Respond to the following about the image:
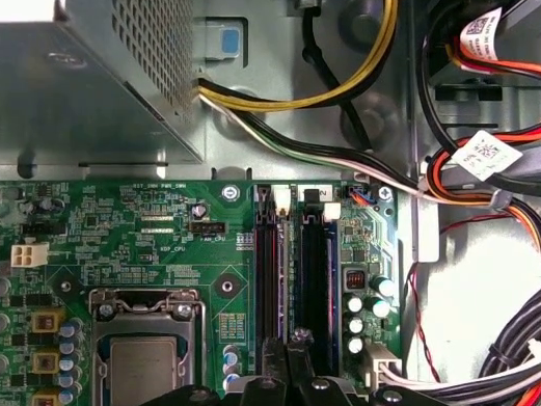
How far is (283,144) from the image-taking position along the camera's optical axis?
0.188 m

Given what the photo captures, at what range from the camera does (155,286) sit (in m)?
0.191

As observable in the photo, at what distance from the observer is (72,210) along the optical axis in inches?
7.52

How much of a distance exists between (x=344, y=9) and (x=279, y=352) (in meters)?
0.170

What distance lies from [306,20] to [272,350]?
16.0cm

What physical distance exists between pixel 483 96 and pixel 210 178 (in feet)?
0.463

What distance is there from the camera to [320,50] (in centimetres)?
20.7

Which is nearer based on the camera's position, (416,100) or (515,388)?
(515,388)

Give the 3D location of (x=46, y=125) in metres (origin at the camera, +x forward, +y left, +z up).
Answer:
(0.113, 0.063, 0.022)

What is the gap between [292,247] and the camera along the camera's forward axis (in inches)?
7.48

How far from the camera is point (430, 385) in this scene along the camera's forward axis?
0.155 metres

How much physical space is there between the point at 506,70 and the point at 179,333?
0.540 ft

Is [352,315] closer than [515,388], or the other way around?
[515,388]

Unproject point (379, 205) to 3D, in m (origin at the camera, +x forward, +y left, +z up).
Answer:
(0.196, -0.051, -0.001)

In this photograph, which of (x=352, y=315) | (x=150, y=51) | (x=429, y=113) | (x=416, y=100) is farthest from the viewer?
(x=416, y=100)

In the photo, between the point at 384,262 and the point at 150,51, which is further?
the point at 384,262

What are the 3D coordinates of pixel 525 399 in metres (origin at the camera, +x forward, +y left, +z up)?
(0.145, -0.089, -0.068)

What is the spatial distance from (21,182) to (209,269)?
98 millimetres

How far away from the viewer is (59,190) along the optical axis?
19.1 cm

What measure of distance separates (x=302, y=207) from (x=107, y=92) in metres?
0.119

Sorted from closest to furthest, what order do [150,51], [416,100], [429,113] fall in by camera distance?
[150,51] → [429,113] → [416,100]

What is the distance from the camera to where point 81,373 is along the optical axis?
185 millimetres

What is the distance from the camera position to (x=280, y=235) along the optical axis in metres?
0.189
